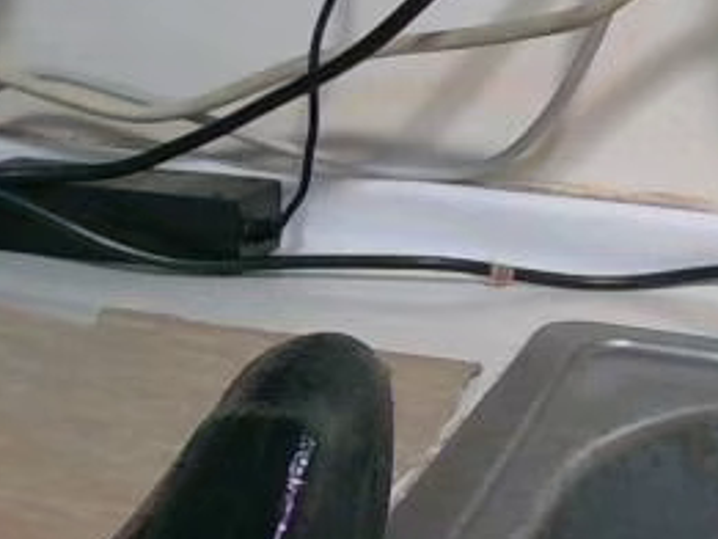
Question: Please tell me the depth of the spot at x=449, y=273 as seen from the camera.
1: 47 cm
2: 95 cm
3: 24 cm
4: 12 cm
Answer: 1

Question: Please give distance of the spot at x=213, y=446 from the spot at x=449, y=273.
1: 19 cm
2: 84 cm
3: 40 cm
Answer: 3

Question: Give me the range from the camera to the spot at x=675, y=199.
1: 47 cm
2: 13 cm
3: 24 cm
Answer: 1

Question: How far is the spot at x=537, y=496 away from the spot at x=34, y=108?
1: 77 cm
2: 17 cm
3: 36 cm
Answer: 3

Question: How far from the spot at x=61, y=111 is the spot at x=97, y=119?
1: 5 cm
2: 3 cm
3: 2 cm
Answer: 3

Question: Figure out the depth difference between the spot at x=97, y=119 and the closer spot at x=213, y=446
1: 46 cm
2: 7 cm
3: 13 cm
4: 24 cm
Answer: 1

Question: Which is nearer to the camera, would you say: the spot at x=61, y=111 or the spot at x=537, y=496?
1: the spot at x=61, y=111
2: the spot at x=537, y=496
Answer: 2

